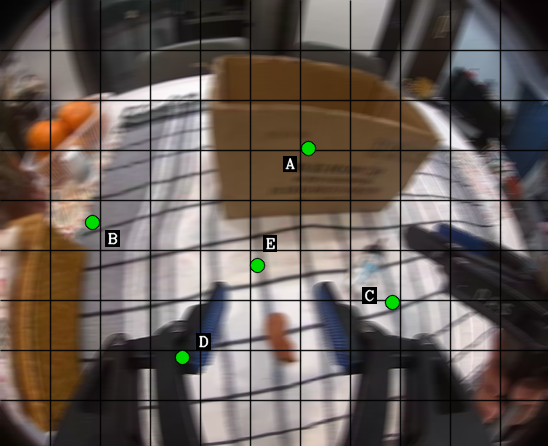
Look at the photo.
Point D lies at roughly 0.06 m from the camera.
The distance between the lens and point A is 0.16 m.
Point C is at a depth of 0.22 m.
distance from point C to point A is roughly 0.21 m
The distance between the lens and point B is 0.23 m.
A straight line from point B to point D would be 0.30 m long.
